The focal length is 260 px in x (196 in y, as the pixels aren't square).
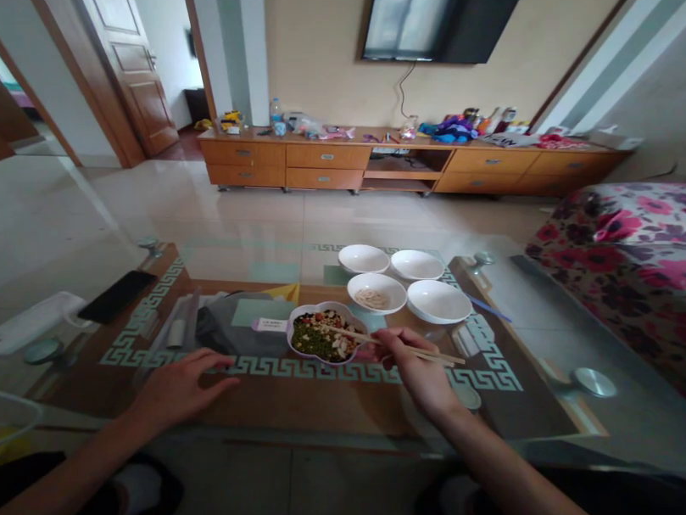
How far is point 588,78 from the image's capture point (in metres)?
1.801

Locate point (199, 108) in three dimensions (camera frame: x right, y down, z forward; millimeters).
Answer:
(-2047, -2850, 3266)

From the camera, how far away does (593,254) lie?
115.5 cm

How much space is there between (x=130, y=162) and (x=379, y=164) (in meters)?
2.252

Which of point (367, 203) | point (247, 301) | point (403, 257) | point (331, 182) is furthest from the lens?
point (367, 203)

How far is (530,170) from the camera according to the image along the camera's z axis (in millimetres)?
1957

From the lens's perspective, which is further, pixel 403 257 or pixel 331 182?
pixel 331 182

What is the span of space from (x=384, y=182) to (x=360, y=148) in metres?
0.387

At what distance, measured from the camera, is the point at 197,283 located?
3.207ft

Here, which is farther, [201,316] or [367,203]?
[367,203]

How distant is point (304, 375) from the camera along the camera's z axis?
0.461 m

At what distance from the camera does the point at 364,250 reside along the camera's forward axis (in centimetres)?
66.0

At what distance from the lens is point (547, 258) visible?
1.359m

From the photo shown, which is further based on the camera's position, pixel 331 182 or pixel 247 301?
pixel 331 182

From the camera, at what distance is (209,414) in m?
0.403

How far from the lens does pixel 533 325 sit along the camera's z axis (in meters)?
1.315

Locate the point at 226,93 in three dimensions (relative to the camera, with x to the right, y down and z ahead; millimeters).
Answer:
(-751, -1417, 1494)

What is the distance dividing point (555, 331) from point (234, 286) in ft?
4.378

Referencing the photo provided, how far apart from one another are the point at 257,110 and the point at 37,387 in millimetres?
2002

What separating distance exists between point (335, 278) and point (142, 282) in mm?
449

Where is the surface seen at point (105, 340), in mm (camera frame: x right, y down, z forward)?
(-522, 245, 522)

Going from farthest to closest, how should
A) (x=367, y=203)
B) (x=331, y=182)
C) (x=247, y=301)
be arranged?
1. (x=367, y=203)
2. (x=331, y=182)
3. (x=247, y=301)

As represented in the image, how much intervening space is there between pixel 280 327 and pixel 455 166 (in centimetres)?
184.6
